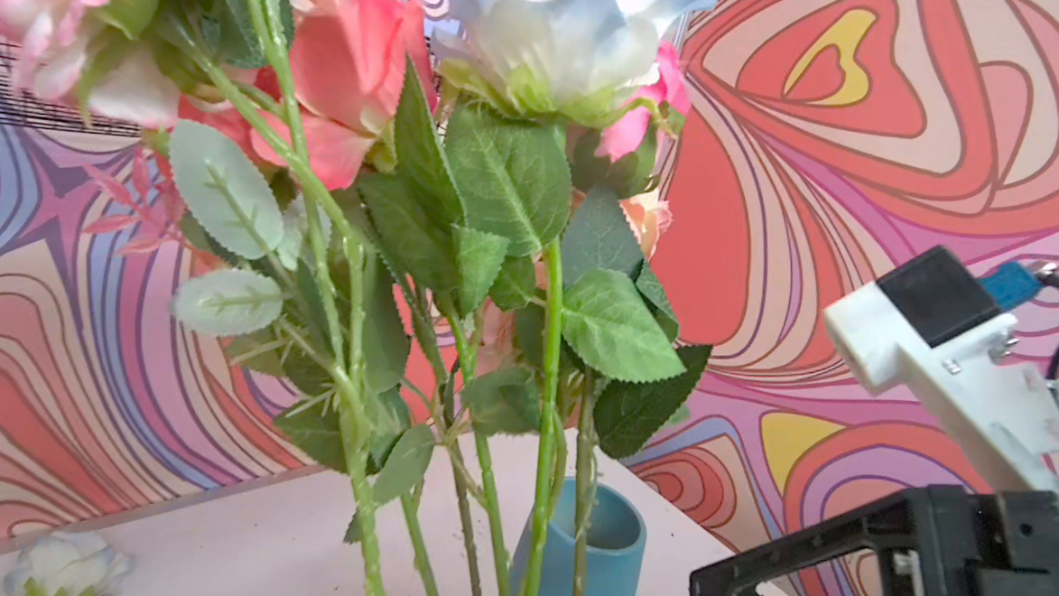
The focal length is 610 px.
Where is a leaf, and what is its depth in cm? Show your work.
Position in the image: (617, 338)
Endpoints: (580, 279), (642, 380)
Apparent span = sqrt((642 - 580)^2 + (380 - 279)^2) = 119 px
Physical span ≈ 3.9 cm
Depth = focal length * physical span / apparent span = 610 * 3.9 / 119 = 20.0 cm
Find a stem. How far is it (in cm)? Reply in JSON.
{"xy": [587, 405], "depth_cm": 22.5}
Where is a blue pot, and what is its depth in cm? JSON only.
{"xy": [617, 526], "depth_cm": 41.5}
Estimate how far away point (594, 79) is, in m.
0.195
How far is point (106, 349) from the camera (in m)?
0.563
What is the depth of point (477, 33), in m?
0.191
